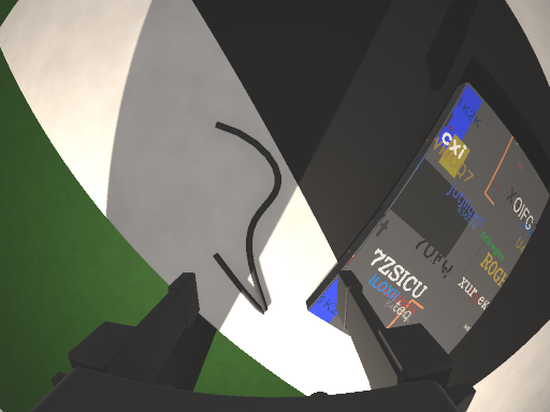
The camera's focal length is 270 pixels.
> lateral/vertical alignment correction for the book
Right 13.8 centimeters and up 2.4 centimeters.
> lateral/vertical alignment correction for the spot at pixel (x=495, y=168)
Right 19.4 centimeters and up 7.4 centimeters.
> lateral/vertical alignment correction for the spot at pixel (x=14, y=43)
Left 32.6 centimeters and up 24.6 centimeters.
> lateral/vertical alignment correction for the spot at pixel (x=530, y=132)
Right 27.0 centimeters and up 11.8 centimeters.
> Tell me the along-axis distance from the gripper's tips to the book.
About 5.2 centimeters.
